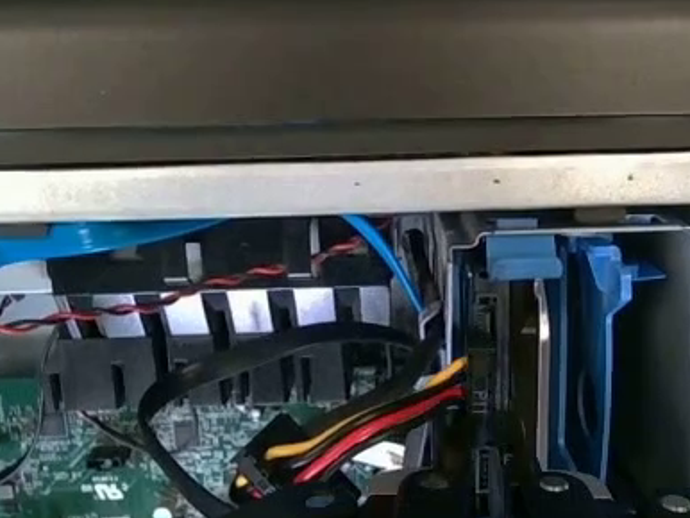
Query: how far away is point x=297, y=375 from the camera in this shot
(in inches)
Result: Somewhere near 9.4 in.
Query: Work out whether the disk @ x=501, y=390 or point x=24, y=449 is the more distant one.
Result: Point x=24, y=449, by depth.
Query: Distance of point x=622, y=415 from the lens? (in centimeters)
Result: 23.0 cm or so.
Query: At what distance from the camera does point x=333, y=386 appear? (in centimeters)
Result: Estimated at 23.9 cm.
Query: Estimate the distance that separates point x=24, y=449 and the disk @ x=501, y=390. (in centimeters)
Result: They're about 25.1 cm apart.
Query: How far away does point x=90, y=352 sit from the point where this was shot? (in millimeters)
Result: The depth is 239 mm.
